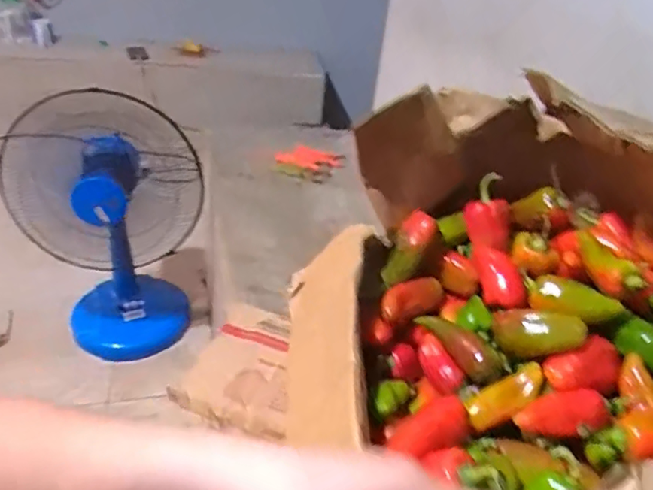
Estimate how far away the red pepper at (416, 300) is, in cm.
53.7
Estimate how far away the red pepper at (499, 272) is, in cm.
53.7
